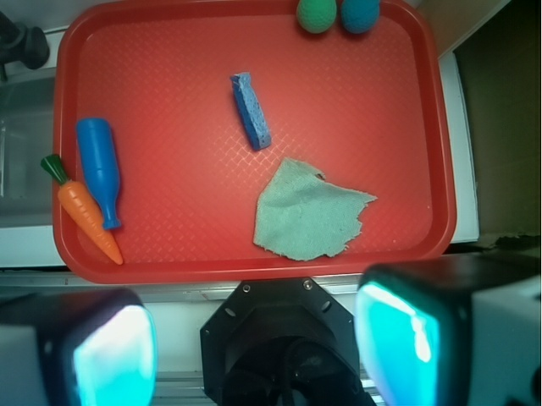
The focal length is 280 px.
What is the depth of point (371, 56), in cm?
29.7
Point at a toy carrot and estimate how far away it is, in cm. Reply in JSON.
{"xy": [87, 217], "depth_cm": 26.0}
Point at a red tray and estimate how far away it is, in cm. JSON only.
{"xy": [389, 110], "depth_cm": 29.4}
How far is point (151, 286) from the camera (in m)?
0.271
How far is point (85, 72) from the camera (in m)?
0.286
